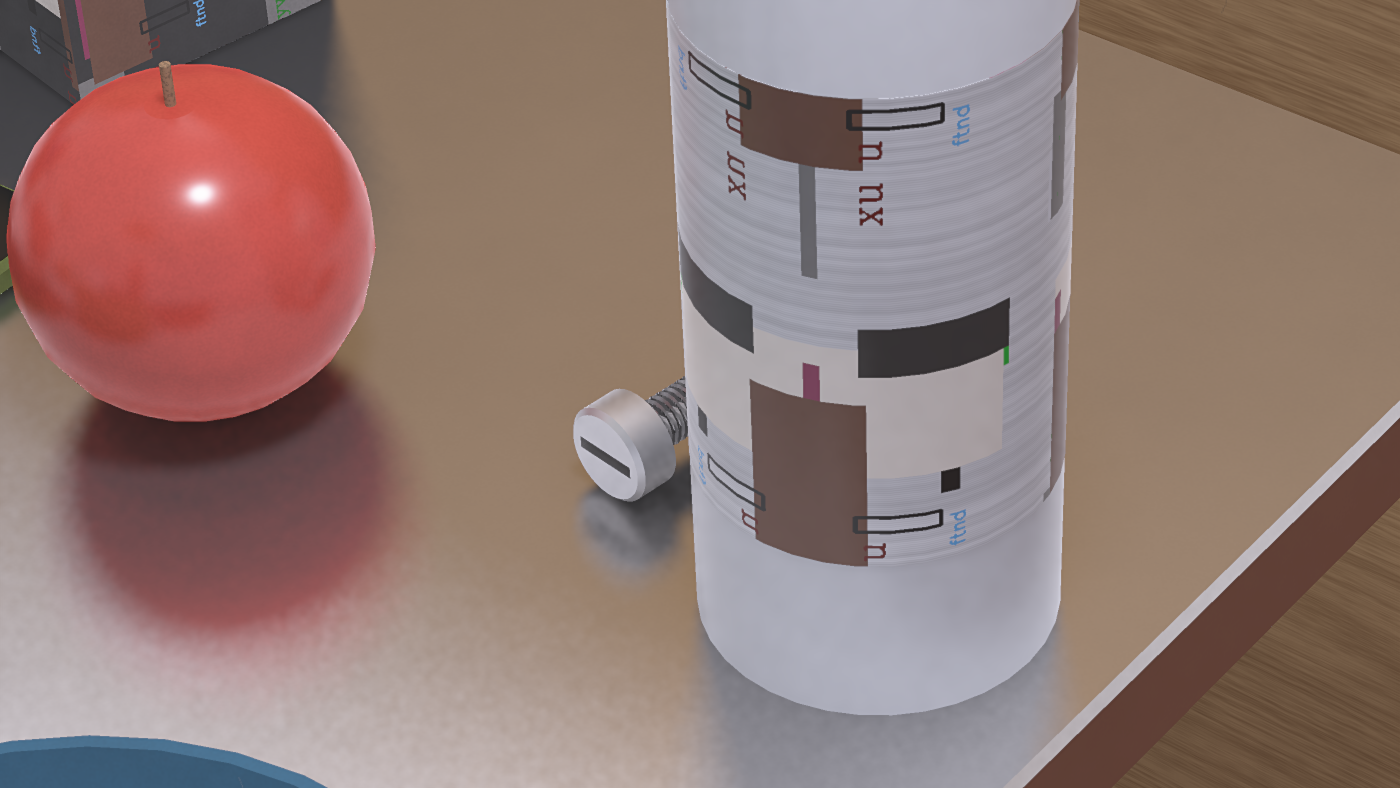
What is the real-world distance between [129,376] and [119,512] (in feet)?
0.105

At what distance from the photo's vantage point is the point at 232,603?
2.567ft

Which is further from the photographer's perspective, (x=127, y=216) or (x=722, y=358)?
(x=127, y=216)

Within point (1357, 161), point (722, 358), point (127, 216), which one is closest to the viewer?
point (722, 358)

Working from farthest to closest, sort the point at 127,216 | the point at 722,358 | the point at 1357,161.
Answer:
the point at 1357,161 → the point at 127,216 → the point at 722,358

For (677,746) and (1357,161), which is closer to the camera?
(677,746)

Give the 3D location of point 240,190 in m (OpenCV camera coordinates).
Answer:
(-0.097, -0.043, 0.785)

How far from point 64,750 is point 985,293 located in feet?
0.624

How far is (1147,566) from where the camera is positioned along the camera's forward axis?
2.561 feet

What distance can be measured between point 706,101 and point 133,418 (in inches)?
8.33

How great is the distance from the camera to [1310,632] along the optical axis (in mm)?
1125

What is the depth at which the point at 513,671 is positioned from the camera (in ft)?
2.503

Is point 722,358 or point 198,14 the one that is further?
point 198,14

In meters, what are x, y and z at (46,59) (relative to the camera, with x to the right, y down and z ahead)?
(-0.164, -0.084, 0.930)

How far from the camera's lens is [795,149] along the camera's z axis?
26.19 inches

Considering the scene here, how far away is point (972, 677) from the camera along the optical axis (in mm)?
748

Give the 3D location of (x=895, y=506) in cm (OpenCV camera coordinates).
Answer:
(3.8, 2.2, 71.4)

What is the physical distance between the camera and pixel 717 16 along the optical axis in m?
0.659

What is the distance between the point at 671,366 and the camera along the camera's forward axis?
839 millimetres

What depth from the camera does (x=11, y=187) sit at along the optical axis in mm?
904

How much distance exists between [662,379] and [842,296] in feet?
0.517

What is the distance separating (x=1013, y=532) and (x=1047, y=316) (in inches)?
1.92
